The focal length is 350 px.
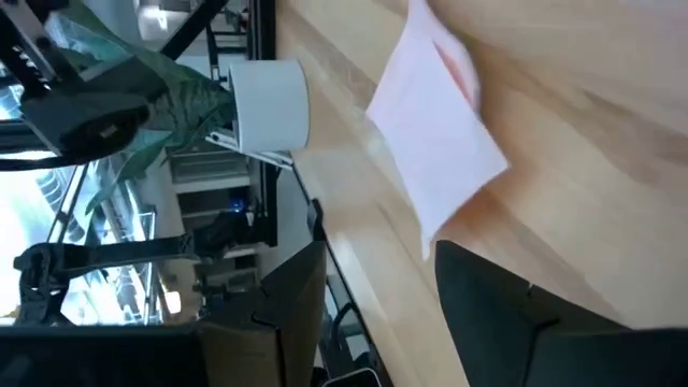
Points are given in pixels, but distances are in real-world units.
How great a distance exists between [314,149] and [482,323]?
0.29 metres

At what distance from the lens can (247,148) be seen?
14.54 inches

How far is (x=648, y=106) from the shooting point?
8.0 centimetres

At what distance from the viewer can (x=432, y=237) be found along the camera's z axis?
0.557ft

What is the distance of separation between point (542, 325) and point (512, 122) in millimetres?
79

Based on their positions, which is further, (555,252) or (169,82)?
(169,82)

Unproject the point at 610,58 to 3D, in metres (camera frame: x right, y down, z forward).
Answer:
(0.066, -0.034, 0.087)

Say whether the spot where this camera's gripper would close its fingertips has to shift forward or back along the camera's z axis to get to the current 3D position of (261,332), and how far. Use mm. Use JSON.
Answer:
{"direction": "back", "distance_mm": 56}

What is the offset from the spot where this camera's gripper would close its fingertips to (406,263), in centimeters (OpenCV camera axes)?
(2.5, 2.1, 9.3)

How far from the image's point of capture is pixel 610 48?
86 millimetres

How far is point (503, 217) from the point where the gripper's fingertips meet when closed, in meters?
0.05

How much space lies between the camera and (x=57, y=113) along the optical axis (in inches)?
7.37

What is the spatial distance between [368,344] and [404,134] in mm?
181

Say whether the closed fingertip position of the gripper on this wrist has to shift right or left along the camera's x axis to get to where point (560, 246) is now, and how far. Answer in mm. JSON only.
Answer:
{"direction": "right", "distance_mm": 56}

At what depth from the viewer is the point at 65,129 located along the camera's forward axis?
19.0cm

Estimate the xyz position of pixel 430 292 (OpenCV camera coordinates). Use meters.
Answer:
(0.045, 0.051, 0.182)

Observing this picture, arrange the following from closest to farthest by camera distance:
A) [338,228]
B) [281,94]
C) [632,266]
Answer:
[632,266]
[338,228]
[281,94]

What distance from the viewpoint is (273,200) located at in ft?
2.16

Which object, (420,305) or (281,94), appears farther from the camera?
(281,94)

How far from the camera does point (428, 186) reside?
163 mm

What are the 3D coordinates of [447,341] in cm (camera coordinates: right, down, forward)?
(5.1, 7.3, 17.4)

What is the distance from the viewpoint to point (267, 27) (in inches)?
17.51

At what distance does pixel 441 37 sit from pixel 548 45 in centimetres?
5.1

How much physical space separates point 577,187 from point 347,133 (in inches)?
6.99

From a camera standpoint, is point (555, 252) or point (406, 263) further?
point (406, 263)

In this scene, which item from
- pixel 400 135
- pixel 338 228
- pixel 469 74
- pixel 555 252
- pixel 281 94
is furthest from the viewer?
pixel 281 94

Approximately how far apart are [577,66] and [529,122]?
0.02 metres
